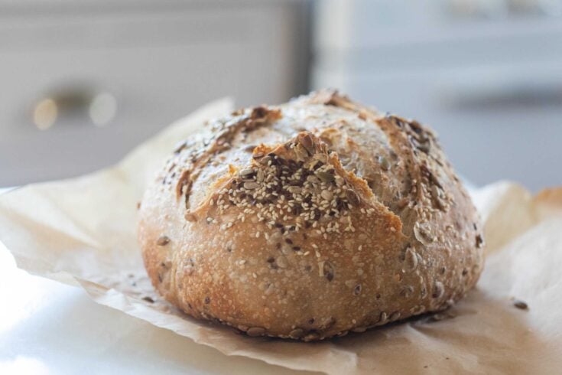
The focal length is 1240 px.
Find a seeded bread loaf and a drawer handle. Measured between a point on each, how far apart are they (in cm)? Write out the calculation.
Seeded bread loaf: pixel (310, 222), depth ≈ 72.5 cm
Drawer handle: pixel (74, 107), depth ≈ 140.1 cm
Gap across the image ≈ 27.4 cm
Depth gap = 140.1 − 72.5 = 67.6 cm
Straight-line distance = √(gap across the image² + depth gap²) = √(27.4² + 67.6²) = 72.9 cm
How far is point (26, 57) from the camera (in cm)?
136.3
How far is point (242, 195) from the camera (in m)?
0.738
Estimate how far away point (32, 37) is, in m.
1.355
